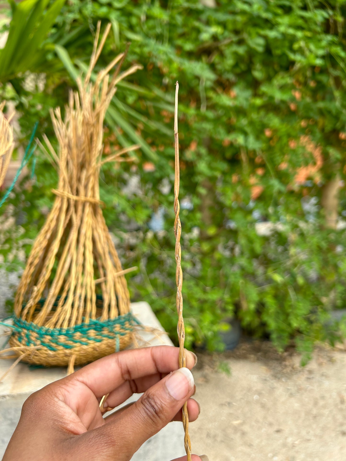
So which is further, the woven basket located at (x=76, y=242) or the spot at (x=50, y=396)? the woven basket located at (x=76, y=242)
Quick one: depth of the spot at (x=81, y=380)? about 70.6 centimetres
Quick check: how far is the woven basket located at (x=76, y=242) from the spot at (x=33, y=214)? about 37.9 centimetres
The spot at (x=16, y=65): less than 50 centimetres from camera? no
